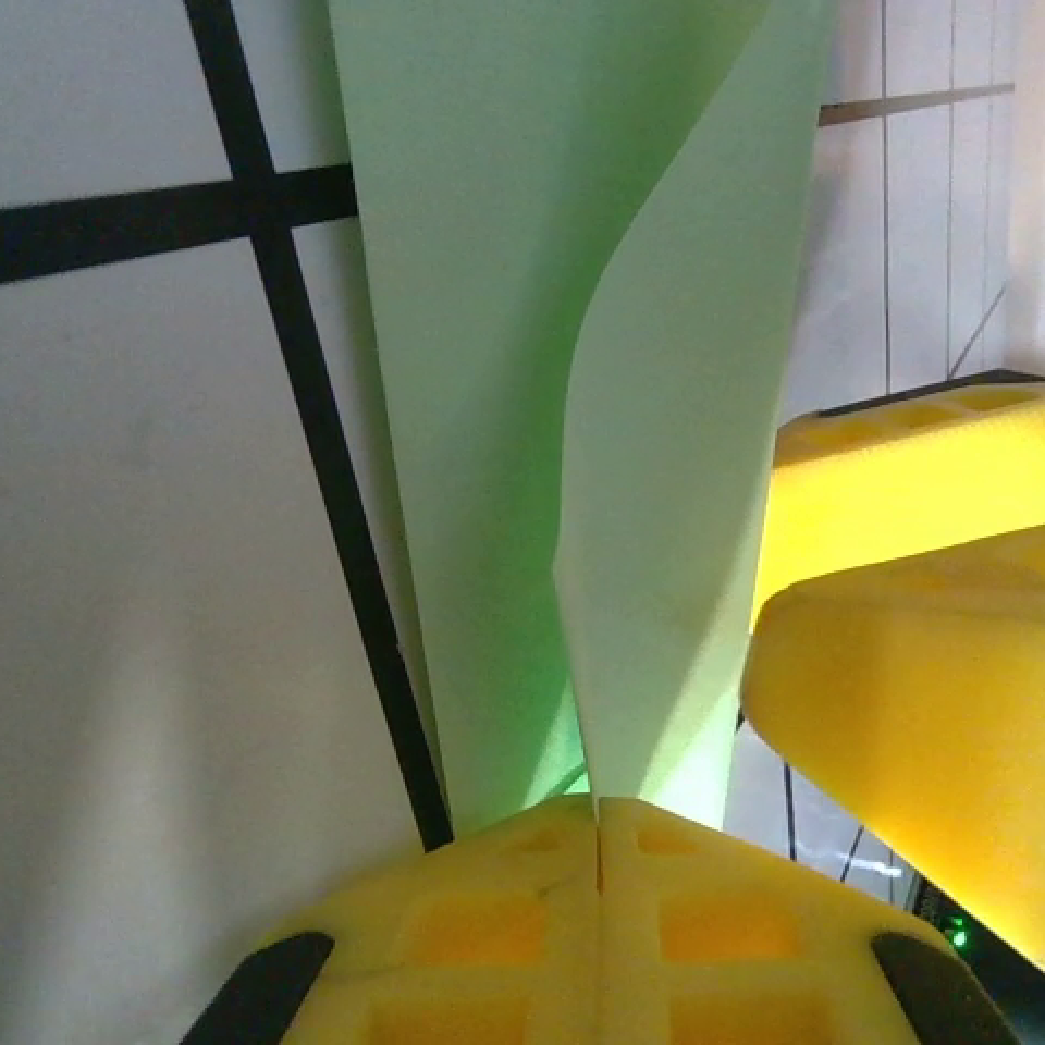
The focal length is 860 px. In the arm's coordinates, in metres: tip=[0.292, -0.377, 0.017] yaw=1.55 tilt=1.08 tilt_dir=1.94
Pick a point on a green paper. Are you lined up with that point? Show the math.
Green paper: at (551, 151)
Going straight down, the gripper lands at: (588, 841)
Error right in the picture ≈ -0.001 m
Error up in the picture ≈ 0.072 m
Picture right, in the arm's axes = (cos(yaw), sin(yaw)) = (cos(1.55), sin(1.55)) = (0.021, 1.000)
Picture up, in the arm's axes = (-sin(yaw), cos(yaw)) = (-1.000, 0.021)
Move = error right * picture right + error up * picture up = -0.001 * (0.021, 1.000) + 0.072 * (-1.000, 0.021) = (-0.072, 0.001) m
Goal = tip + move = (0.292, -0.377) + (-0.072, 0.001) = (0.220, -0.376) m
Length of the move = sqrt((-0.072)^2 + 0.001^2) = 0.072 m
Lined up (within 0.02 m)? 0.072 >= 0.02, so no
